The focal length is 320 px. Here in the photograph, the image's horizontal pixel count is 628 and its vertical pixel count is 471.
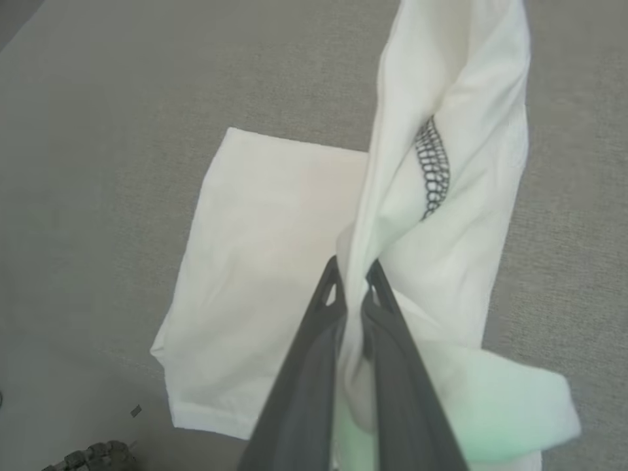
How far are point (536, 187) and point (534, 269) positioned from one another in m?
0.057

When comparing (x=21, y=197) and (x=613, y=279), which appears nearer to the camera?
(x=613, y=279)

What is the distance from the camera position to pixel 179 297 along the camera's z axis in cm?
24.5

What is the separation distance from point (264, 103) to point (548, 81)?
8.89 inches

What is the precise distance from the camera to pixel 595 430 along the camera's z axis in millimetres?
161

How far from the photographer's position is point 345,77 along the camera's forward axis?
26.8 centimetres

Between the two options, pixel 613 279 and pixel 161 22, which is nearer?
pixel 613 279

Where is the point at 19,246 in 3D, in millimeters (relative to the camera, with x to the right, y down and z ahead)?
(-272, 11, 312)

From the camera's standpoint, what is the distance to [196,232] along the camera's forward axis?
25.1 centimetres

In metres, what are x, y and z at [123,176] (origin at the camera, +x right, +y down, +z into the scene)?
(-0.164, -0.051, 0.292)

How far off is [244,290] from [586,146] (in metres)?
0.259

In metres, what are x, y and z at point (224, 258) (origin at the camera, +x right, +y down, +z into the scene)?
(-0.064, 0.017, 0.240)

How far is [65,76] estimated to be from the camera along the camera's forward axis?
1.198 feet

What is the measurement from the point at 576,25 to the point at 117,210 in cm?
41.7

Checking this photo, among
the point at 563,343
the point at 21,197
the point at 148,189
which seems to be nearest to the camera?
the point at 563,343

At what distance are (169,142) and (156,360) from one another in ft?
0.586

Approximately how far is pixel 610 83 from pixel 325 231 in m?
0.242

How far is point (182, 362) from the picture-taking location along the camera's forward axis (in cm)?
23.3

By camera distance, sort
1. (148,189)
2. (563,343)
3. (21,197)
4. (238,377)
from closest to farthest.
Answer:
(563,343)
(238,377)
(148,189)
(21,197)

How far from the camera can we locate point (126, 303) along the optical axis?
262mm

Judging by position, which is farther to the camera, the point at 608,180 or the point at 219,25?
the point at 219,25

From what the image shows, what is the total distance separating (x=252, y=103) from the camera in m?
0.281

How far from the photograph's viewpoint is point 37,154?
0.334m
